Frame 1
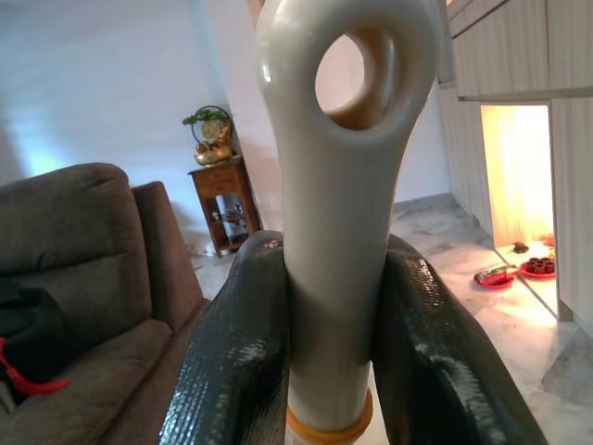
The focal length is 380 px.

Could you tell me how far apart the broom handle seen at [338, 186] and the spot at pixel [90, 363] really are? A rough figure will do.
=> 90 centimetres
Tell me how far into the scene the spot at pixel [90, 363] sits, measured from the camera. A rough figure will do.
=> 78 centimetres
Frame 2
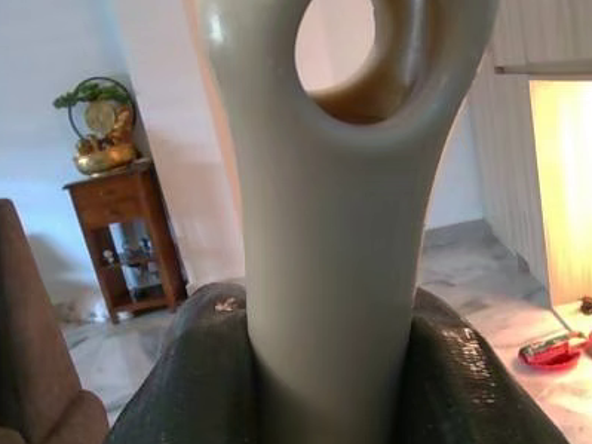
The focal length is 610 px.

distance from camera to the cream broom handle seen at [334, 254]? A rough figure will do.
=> 6 centimetres
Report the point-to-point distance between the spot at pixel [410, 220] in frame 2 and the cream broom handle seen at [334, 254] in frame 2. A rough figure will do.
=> 1 centimetre
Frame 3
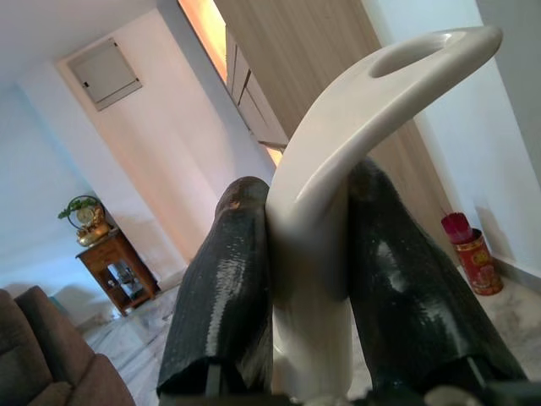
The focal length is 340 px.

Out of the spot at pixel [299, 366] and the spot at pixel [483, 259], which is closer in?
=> the spot at pixel [299, 366]
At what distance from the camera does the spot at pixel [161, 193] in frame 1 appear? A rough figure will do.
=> 97 centimetres
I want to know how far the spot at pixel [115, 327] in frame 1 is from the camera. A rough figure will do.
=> 84 centimetres
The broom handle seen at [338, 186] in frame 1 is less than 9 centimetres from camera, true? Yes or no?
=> yes
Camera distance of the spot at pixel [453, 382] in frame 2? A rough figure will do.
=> 7 centimetres
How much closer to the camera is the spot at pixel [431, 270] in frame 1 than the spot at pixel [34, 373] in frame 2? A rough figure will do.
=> 84 centimetres
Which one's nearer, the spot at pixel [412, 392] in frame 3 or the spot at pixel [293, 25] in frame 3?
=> the spot at pixel [412, 392] in frame 3
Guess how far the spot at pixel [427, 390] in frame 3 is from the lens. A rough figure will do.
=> 8 centimetres
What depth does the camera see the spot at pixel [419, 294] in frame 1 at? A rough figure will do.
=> 7 centimetres
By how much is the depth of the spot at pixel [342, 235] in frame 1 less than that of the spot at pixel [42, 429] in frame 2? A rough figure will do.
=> 83 centimetres
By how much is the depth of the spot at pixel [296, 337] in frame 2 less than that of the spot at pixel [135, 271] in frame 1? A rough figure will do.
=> 79 centimetres
